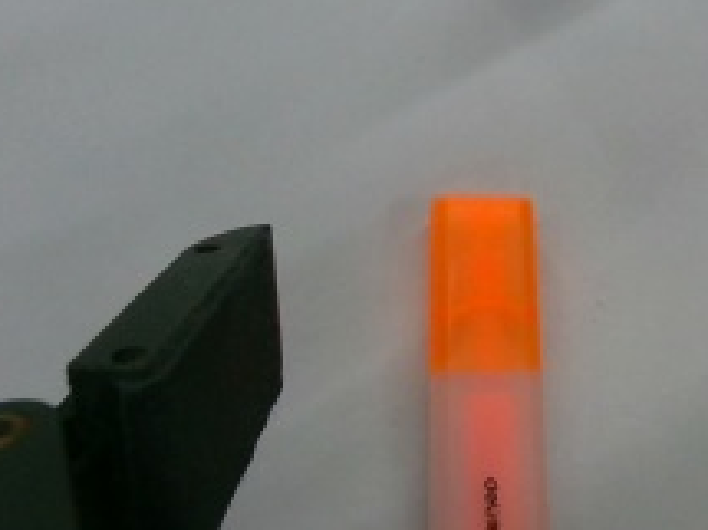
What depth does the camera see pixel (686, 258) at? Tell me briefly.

The z-distance from the camera to pixel (686, 258) is 0.173 metres.

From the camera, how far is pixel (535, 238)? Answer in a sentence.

As far as I can tell, pixel (535, 238) is 0.160 metres from the camera.

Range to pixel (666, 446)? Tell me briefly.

Along the camera's viewing axis, pixel (666, 446) is 0.162 metres out.

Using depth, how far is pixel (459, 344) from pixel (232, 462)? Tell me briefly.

distance from pixel (459, 344) to pixel (232, 462) is roughly 0.078 metres

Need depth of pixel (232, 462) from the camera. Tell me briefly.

The z-distance from the camera to pixel (232, 462) is 0.086 metres.

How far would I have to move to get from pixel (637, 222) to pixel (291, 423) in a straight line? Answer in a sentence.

In the real scene, pixel (637, 222) and pixel (291, 423) are separated by 0.098 metres, point to point.

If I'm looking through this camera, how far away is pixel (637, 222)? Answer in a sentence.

As far as I can tell, pixel (637, 222) is 0.175 metres from the camera.

